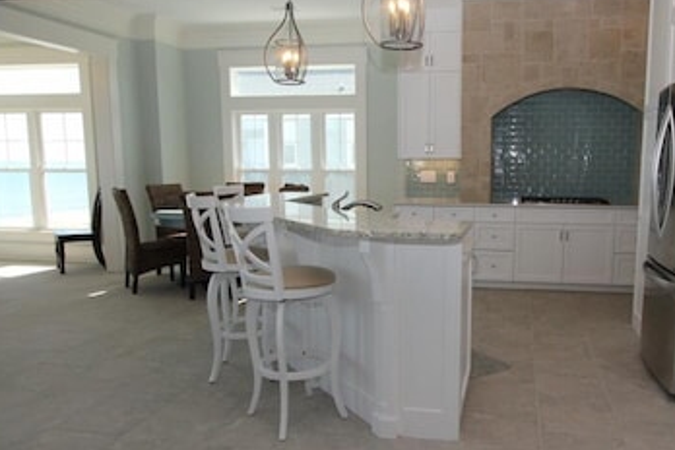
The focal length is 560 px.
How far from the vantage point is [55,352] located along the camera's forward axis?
409cm

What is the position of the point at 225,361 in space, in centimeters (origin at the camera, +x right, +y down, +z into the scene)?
(-69, 89, 378)

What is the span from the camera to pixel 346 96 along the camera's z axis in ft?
22.6

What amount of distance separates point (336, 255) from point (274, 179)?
176 inches

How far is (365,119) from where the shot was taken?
6742 mm

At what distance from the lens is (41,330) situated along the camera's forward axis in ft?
15.1

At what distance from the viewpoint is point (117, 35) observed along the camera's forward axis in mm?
6786

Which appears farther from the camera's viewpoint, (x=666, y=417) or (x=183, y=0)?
(x=183, y=0)

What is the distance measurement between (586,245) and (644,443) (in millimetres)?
2896

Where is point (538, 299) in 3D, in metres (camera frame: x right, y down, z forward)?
(1.85, 0.69, 4.91)

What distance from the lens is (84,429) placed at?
2895mm

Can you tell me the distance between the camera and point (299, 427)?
9.08 feet

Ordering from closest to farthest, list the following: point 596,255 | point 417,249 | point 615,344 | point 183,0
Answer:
point 417,249 → point 615,344 → point 596,255 → point 183,0

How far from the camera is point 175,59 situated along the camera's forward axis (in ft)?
24.3

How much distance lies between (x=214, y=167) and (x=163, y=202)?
1.10 metres

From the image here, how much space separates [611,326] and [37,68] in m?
7.20

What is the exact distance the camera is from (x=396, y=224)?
107 inches

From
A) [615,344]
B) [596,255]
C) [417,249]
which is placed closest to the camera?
[417,249]

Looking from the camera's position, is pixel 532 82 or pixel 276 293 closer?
pixel 276 293

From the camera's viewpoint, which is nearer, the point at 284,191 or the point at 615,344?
the point at 615,344

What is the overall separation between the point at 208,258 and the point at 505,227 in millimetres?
3026

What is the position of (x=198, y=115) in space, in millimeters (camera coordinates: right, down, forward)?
(-1681, -1367, 7538)

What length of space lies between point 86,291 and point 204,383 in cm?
296
